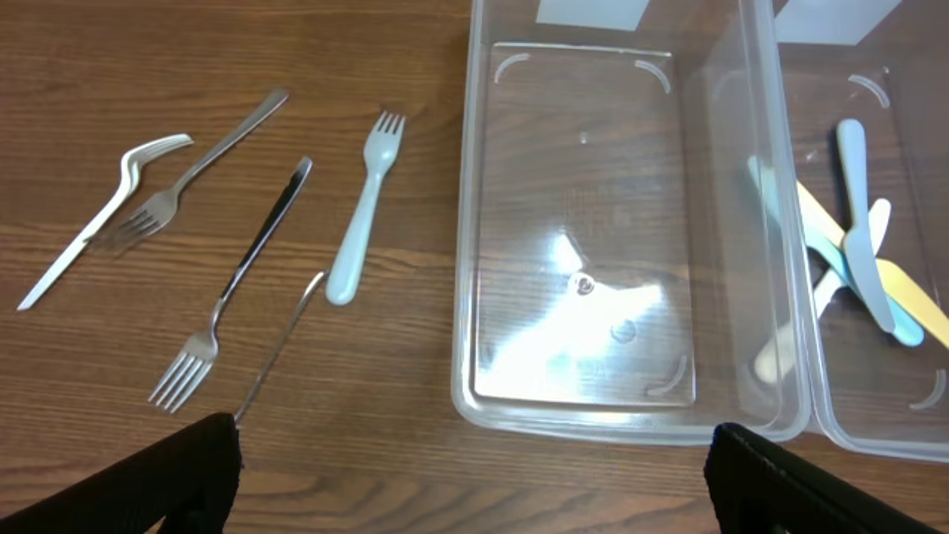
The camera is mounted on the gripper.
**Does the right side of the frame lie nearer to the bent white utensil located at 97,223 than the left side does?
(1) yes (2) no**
2

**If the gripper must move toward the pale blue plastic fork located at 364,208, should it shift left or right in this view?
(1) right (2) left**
2

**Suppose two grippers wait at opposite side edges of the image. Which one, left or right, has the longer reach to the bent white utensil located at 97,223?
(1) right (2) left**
1

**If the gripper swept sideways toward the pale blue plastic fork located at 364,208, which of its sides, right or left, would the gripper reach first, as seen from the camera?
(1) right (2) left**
1

